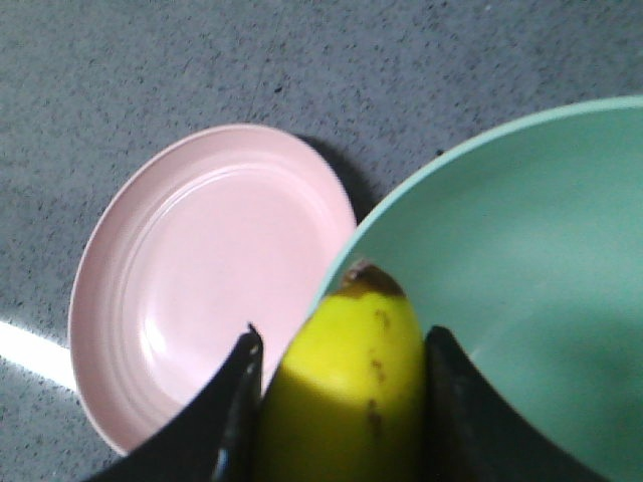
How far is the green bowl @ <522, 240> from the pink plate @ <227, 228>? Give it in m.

0.184 metres.

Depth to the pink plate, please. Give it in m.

0.317 metres.

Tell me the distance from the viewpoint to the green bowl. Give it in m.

0.204 metres.

